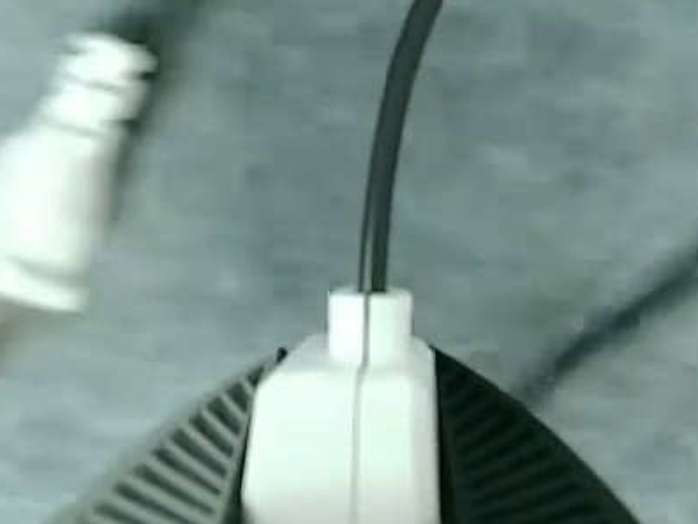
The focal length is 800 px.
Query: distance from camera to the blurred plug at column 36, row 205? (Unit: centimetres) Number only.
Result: 10.9
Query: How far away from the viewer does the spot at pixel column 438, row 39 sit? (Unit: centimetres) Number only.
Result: 11.1
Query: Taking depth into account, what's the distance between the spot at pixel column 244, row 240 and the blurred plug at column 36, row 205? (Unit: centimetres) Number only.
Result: 3.0
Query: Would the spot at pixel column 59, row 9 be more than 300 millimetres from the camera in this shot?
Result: No.
